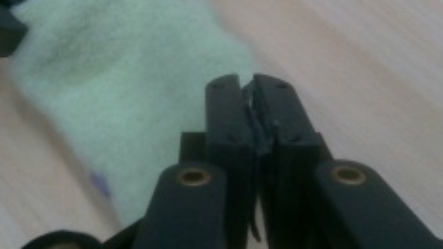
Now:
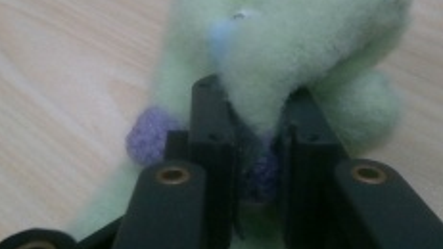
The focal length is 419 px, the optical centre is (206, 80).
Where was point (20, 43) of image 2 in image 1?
out of view
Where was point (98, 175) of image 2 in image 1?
out of view
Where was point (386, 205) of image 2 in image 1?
on the gripper
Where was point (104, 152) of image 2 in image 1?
out of view
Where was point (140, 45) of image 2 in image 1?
out of view
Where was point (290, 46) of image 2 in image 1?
out of view
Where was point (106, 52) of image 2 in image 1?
out of view
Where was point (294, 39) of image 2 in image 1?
out of view
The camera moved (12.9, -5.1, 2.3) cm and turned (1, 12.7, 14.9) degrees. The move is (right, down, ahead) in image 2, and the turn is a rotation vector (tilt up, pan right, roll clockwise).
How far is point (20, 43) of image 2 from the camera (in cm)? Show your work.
Match in image 1: out of view, so can't triangulate
Estimated depth ≈ 18.3 cm
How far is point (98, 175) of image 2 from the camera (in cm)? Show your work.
Match in image 1: out of view, so can't triangulate
Estimated depth ≈ 15.1 cm
